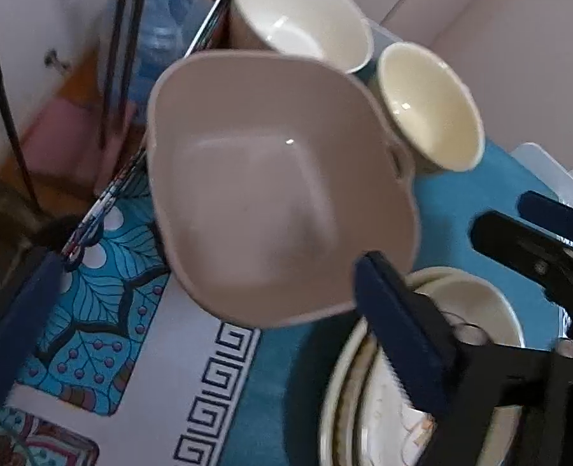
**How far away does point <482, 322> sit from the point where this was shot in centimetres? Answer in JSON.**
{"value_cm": 29.6}

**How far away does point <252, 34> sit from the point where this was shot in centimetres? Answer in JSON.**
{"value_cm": 23.8}

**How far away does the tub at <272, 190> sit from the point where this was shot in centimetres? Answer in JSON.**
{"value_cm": 27.1}

